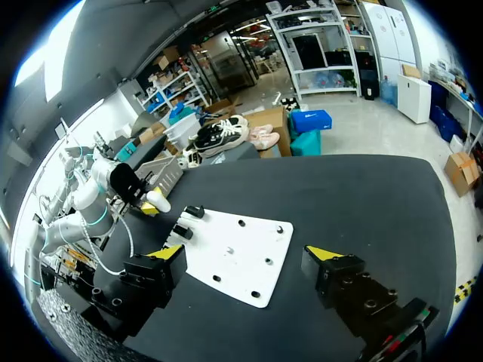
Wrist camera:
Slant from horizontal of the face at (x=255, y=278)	0 deg
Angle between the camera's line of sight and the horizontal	39 deg
